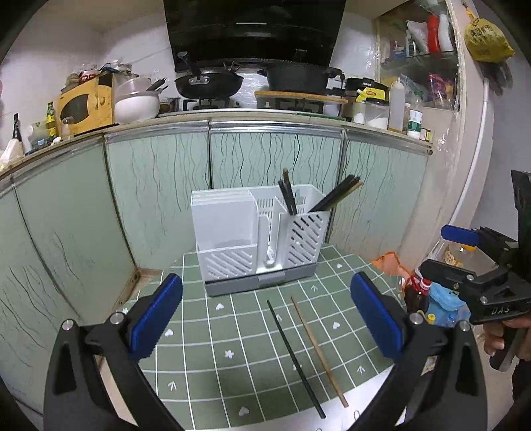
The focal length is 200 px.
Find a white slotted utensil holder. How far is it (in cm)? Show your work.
Pixel: (246, 229)
Opposite edges: (195, 237), (328, 221)
Span in the image = √((328 − 195)² + (237 − 221)²) = 134 px
True span ≈ 24.0 cm
Depth = focal length × true span ÷ span in the image = 200 × 24.0 ÷ 134 = 35.8 cm
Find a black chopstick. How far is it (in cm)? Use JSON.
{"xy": [341, 190], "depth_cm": 31.7}
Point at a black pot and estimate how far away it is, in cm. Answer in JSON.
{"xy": [286, 77], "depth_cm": 71.3}
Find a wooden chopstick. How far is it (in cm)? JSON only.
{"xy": [305, 324], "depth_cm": 32.2}
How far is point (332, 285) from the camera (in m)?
0.411
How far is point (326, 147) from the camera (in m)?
0.638
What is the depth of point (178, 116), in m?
0.571
